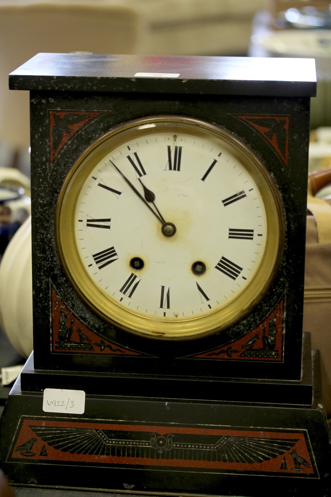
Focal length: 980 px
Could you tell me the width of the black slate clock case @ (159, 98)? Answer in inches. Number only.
8.7
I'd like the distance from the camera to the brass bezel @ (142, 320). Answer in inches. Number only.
27.5
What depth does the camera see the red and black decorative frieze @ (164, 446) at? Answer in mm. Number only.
691
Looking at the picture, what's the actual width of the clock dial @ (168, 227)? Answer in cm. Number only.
15.9
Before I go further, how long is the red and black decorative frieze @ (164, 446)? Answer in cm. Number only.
20.9
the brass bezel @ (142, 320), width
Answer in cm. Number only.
15.9
